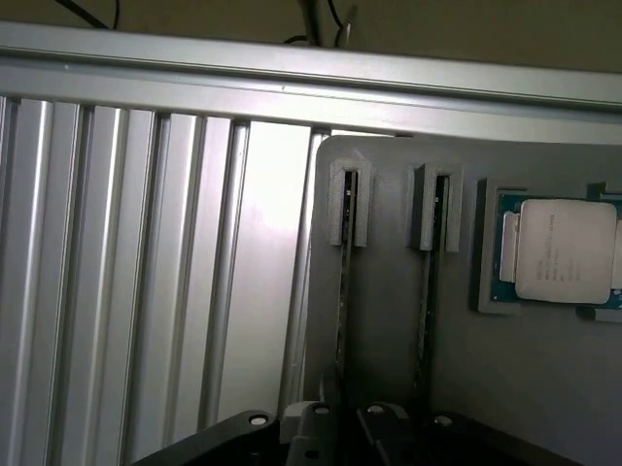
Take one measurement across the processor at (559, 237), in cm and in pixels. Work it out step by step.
Real size ≈ 4.2 cm
Opposite edges: (555, 302), (562, 199)
Apparent size = sqrt((562 - 555)^2 + (302 - 199)^2) = 103 px
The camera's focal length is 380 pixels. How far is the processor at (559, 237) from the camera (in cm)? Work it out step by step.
Distance from the camera = focal length * real size / apparent size = 380 * 4.2 / 103 = 15.5 cm
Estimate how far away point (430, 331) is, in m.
0.168
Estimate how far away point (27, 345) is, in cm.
19.6
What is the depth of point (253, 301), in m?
0.186
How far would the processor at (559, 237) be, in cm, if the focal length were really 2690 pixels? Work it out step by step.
Distance from the camera = focal length * real size / apparent size = 2690 * 4.2 / 103 = 109.7 cm
